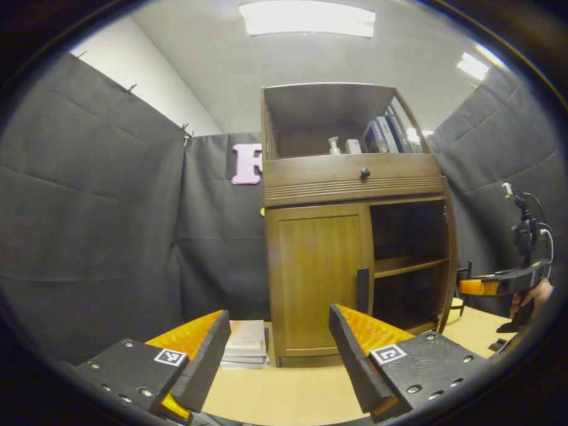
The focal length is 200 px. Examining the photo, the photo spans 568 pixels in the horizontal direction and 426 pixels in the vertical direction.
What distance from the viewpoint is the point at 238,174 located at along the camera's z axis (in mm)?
1279

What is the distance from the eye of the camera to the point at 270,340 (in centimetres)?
70.1

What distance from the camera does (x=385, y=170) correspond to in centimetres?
53.4

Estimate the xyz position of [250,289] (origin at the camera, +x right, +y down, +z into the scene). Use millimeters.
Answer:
(-193, 514, 1070)

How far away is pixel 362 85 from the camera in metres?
0.65

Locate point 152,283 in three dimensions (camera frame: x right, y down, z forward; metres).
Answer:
(-0.652, 0.404, 0.761)

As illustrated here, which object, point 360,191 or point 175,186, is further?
point 175,186

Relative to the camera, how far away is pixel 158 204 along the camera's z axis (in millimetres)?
941

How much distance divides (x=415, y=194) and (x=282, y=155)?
2.346ft

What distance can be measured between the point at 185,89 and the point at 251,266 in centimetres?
253.2

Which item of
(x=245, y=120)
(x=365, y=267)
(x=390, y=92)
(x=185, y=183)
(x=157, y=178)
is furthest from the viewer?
(x=245, y=120)

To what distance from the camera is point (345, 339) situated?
0.10m

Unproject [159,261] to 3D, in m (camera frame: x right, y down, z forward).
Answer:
(-0.650, 0.288, 0.852)

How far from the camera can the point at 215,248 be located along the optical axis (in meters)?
1.10

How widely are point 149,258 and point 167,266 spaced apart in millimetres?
139

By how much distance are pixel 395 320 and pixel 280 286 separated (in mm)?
551

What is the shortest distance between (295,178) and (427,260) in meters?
0.55

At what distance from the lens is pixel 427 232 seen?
23.79 inches

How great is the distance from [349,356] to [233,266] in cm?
109.9

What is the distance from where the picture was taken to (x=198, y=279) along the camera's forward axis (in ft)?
3.43

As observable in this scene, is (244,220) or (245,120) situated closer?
(244,220)

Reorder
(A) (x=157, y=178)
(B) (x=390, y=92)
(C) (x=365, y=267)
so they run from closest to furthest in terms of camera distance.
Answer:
1. (C) (x=365, y=267)
2. (B) (x=390, y=92)
3. (A) (x=157, y=178)
